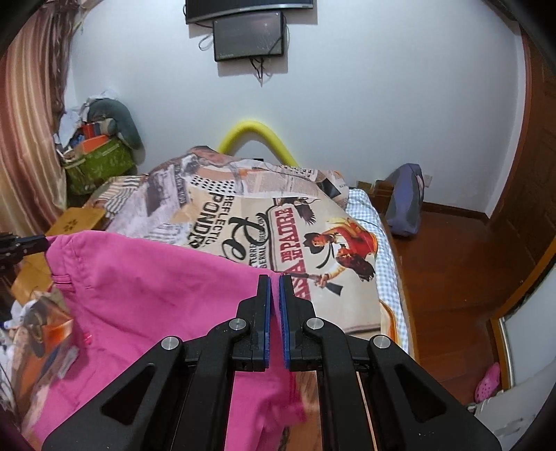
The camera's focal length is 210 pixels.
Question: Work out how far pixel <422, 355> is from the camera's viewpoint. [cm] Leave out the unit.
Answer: 63.5

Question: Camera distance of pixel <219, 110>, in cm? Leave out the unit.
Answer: 116.5

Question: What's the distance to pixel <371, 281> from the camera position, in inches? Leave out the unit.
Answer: 13.5

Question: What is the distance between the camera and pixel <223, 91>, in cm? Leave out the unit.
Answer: 108.0

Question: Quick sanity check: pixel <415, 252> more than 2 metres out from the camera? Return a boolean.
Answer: false

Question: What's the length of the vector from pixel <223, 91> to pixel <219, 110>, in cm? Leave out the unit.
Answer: 13.1

